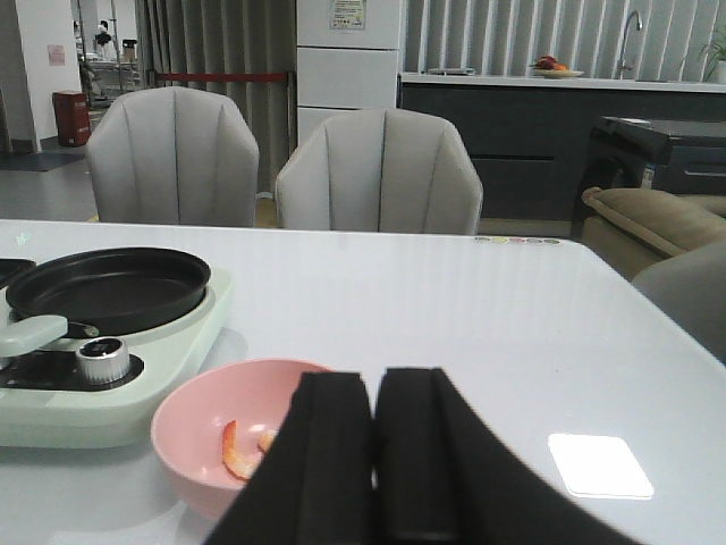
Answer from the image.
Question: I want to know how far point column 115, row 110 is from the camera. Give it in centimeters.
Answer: 167.6 cm

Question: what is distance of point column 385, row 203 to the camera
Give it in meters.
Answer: 1.377 m

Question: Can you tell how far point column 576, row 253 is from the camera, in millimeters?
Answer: 854 mm

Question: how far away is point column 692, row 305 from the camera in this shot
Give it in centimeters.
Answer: 67.7 cm

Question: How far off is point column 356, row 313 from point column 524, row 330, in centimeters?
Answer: 18.3 cm

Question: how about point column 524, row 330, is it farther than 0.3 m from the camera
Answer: Yep

